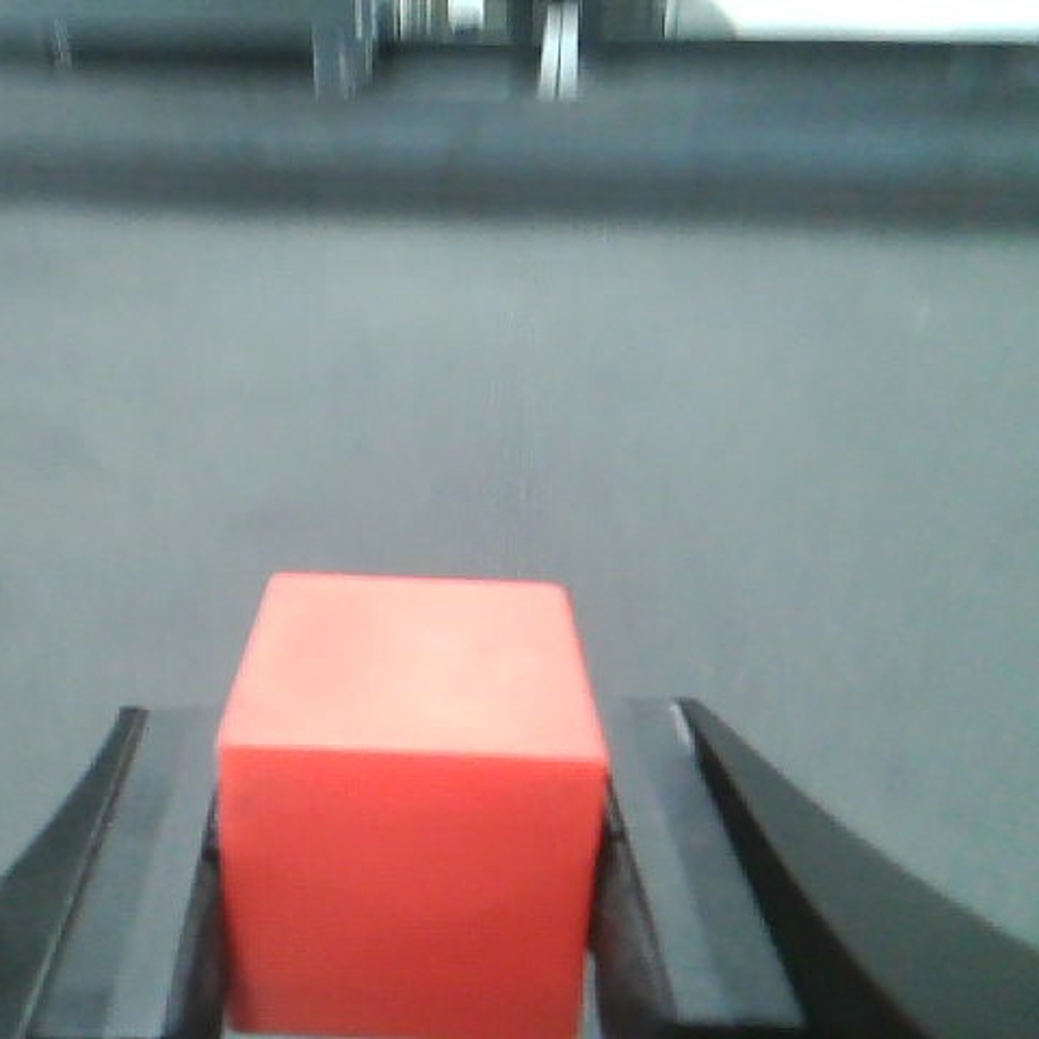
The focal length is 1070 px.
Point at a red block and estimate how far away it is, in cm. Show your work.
Location: (412, 756)
Edge pixels: (219, 801), (600, 815)
Apparent size = √((600 - 219)² + (815 - 801)²) = 381 px
Real size ≈ 3.3 cm
Depth = focal length · real size / apparent size = 1070 · 3.3 / 381 = 9.3 cm
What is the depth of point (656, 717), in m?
0.108
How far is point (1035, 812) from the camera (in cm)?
35.7
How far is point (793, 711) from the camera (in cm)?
40.0
